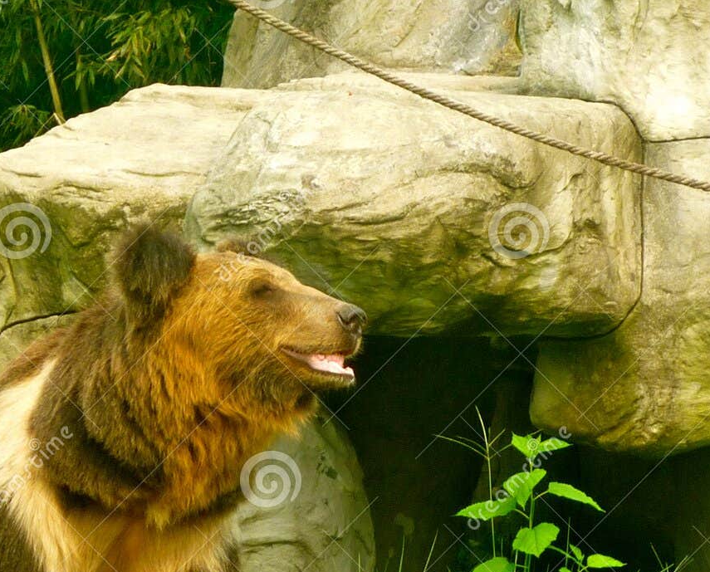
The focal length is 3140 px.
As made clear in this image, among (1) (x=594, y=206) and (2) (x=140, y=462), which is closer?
(2) (x=140, y=462)

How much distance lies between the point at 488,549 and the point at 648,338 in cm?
284

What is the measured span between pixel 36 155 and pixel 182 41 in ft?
18.0

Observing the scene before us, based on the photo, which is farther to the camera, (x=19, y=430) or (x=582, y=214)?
(x=582, y=214)

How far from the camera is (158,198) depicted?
11.6 meters

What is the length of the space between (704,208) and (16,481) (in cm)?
308

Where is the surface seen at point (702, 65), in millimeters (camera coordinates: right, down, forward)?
(1247, -792, 11254)

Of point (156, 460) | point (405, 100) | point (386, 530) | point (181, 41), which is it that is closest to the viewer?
point (156, 460)

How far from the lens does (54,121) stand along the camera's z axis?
719 inches

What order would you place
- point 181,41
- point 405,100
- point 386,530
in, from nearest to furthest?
point 405,100 < point 386,530 < point 181,41

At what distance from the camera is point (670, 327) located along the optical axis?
1093 cm

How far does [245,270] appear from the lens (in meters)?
9.01

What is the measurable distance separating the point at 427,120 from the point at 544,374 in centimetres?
165

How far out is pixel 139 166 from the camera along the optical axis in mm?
11818

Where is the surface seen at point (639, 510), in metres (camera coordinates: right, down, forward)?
(1.24, 0.98, 13.65)

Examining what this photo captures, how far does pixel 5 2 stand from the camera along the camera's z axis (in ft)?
56.1

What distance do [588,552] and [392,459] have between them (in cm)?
99

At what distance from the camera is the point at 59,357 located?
9.20m

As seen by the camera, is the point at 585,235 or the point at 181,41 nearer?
the point at 585,235

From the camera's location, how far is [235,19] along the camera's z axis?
55.8ft

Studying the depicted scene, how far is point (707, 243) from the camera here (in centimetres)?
1082

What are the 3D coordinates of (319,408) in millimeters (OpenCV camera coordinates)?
(-135, 465, 11877)

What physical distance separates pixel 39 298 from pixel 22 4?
206 inches
